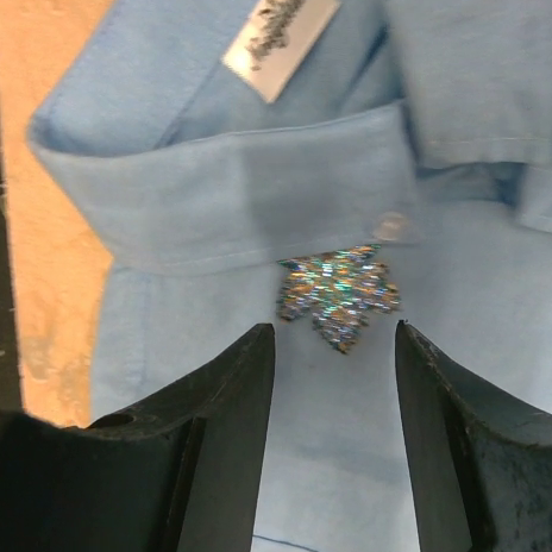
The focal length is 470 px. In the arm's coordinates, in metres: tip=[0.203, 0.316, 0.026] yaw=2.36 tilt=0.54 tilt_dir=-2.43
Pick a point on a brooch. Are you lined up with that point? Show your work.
Brooch: pixel (340, 284)
Going straight down, the gripper lands at: (332, 326)
Offset right in the image ≈ 0.002 m
Offset up in the image ≈ 0.015 m
Image right, in the arm's axes = (cos(yaw), sin(yaw)) = (cos(2.36), sin(2.36)) = (-0.710, 0.704)
Image up, in the arm's axes = (-sin(yaw), cos(yaw)) = (-0.704, -0.710)
Move = offset right × image right + offset up × image up = 0.002 × (-0.710, 0.704) + 0.015 × (-0.704, -0.710) = (-0.012, -0.009) m
Target = tip + move = (0.203, 0.316) + (-0.012, -0.009) = (0.191, 0.307) m
Distance to move = √((-0.012)² + (-0.009)²) = 0.015 m
Lined up (within 0.02 m)? 0.015 < 0.02, so yes
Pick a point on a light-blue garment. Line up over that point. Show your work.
Light-blue garment: pixel (421, 112)
Going straight down, the gripper lands at: (332, 326)
Offset right in the image ≈ 0.016 m
Offset up in the image ≈ 0.066 m
Image right, in the arm's axes = (cos(yaw), sin(yaw)) = (cos(2.36), sin(2.36)) = (-0.710, 0.704)
Image up, in the arm's axes = (-sin(yaw), cos(yaw)) = (-0.704, -0.710)
Move = offset right × image right + offset up × image up = 0.016 × (-0.710, 0.704) + 0.066 × (-0.704, -0.710) = (-0.058, -0.036) m
Target = tip + move = (0.203, 0.316) + (-0.058, -0.036) = (0.145, 0.280) m
Distance to move = √((-0.058)² + (-0.036)²) = 0.068 m
Lined up already (within 0.02 m)? 0.068 ≥ 0.02, so no
